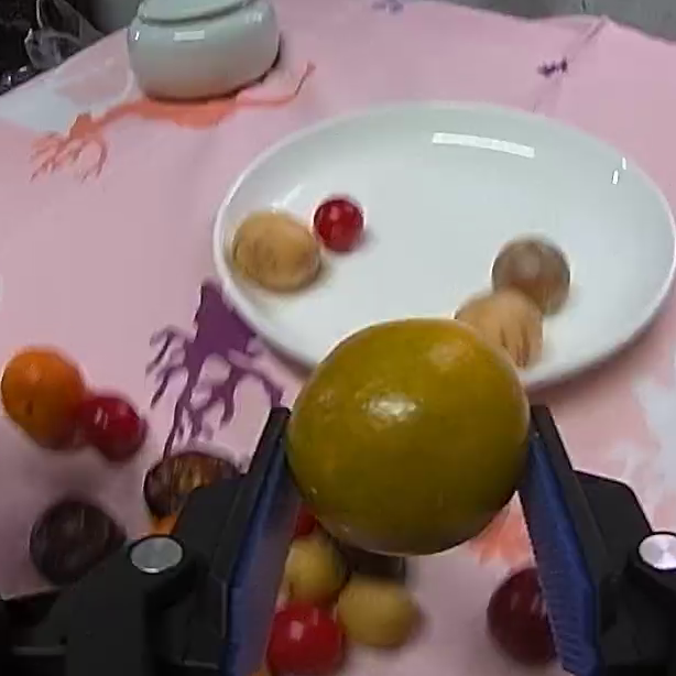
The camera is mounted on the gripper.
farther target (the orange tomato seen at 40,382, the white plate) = the white plate
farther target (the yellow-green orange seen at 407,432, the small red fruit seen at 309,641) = the small red fruit
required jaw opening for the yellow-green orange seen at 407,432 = 3.7 cm
